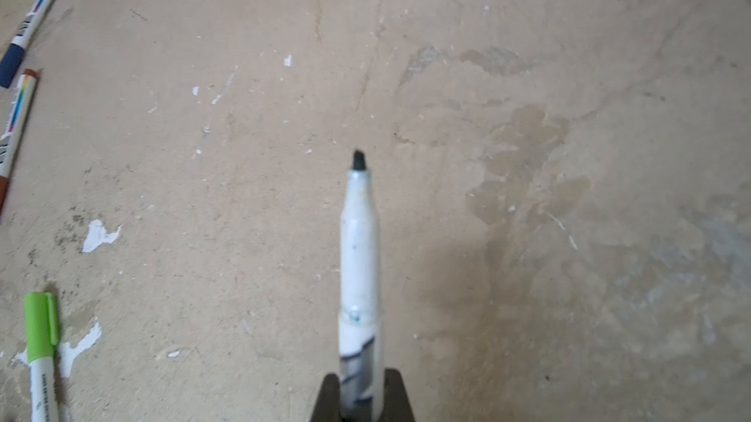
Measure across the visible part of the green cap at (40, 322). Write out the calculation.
Physical size ≈ 3.7 cm
Opposite edges: (39, 292), (43, 356)
Size in pixels = √((43 - 39)² + (356 - 292)²) = 64 px
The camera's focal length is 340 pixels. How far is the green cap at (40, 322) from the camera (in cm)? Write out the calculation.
Depth = focal length · physical size / size in pixels = 340 · 3.7 / 64 = 19.7 cm
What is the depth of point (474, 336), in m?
0.136
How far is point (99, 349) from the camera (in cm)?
19.2
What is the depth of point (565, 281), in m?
0.132
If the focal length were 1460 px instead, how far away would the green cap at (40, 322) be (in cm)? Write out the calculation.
Depth = focal length · physical size / size in pixels = 1460 · 3.7 / 64 = 84.4 cm
